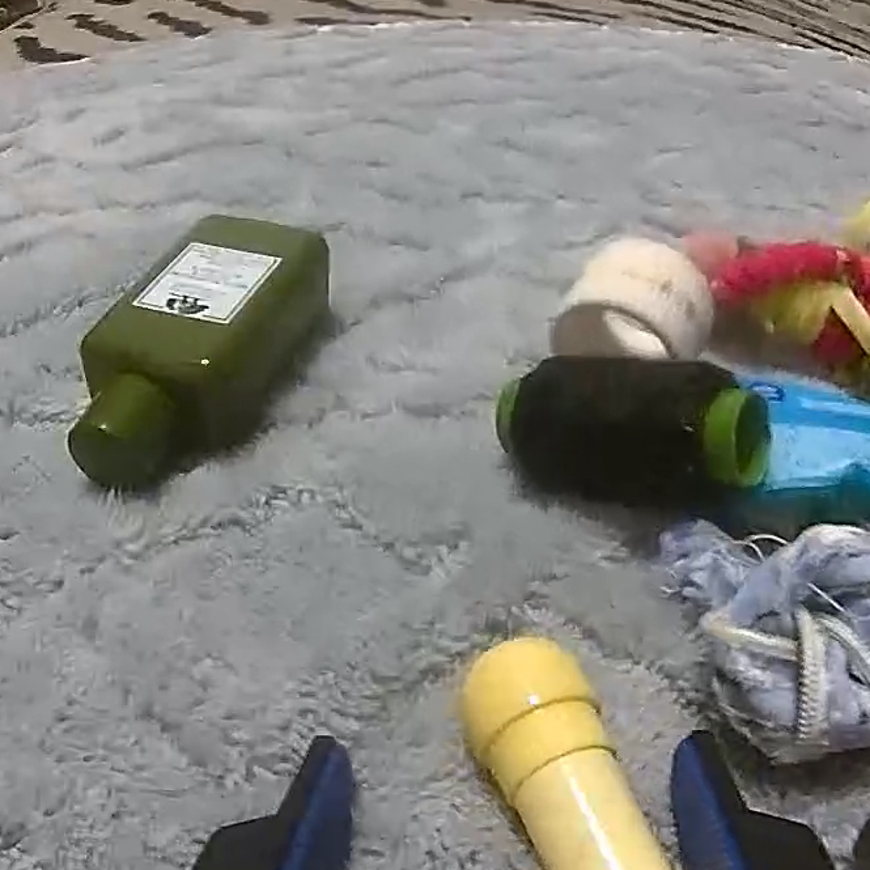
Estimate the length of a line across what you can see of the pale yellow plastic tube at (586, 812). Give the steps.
Real size ≈ 1.5 cm
Edge pixels: (530, 839), (630, 793)
Apparent size = √((630 - 530)² + (839 - 793)²) = 110 px
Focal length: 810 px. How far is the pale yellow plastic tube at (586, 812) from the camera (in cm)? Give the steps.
Depth = focal length · real size / apparent size = 810 · 1.5 / 110 = 11.0 cm
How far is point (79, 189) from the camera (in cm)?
26.0
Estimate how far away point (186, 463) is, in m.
0.159
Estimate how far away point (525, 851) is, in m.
0.110
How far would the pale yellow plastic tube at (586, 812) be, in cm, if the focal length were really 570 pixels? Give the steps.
Depth = focal length · real size / apparent size = 570 · 1.5 / 110 = 7.8 cm
